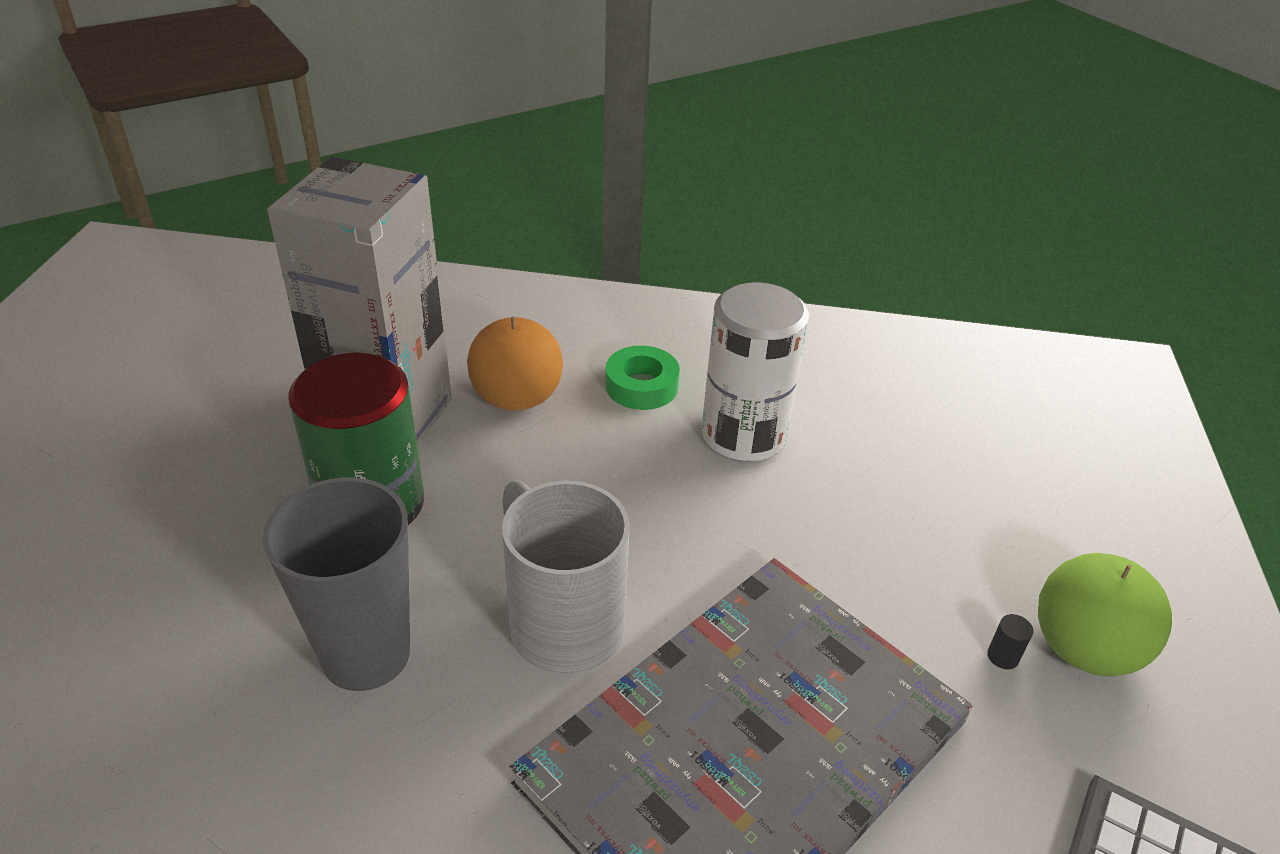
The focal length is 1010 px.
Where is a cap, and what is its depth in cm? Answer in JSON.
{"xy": [1010, 641], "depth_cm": 61.2}
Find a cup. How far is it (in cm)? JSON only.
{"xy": [359, 602], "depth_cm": 53.6}
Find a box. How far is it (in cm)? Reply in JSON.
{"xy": [366, 274], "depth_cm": 64.1}
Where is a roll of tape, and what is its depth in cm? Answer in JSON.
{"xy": [642, 389], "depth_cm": 79.0}
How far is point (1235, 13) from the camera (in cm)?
346.5
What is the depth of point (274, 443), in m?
0.756
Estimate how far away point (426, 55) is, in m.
2.803
